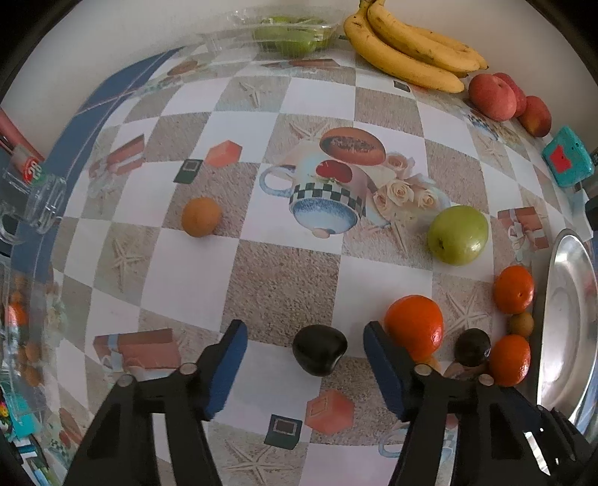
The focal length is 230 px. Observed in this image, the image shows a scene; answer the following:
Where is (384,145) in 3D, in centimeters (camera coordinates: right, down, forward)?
(6.8, -9.7, 16.5)

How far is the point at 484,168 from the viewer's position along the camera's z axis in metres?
0.16

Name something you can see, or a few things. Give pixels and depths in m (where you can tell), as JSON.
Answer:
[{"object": "steel tray", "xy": [572, 322]}, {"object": "dark plum", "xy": [320, 350], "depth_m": 0.111}, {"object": "tangerine", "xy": [414, 329], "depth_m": 0.102}, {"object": "small orange-brown fruit", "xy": [201, 217], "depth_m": 0.130}, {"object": "green fruit", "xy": [458, 236], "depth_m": 0.114}]

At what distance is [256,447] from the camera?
11.2 centimetres

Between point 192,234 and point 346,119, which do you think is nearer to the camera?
point 192,234

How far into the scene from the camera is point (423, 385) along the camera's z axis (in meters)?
0.06

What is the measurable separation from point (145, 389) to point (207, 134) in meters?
0.20

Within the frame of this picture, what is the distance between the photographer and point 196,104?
17.8cm

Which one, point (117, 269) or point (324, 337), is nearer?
point (324, 337)

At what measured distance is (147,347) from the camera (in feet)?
0.42

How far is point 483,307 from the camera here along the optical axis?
5.32 inches

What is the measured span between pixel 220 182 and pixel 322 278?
103mm

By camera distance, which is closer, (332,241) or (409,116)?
(332,241)

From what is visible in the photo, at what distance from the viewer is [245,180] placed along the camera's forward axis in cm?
15.7

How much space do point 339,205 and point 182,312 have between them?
12.8 cm

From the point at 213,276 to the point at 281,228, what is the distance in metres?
0.05

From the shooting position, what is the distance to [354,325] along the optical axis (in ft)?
0.44

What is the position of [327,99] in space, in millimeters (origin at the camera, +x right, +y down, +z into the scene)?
(24, -156, 177)
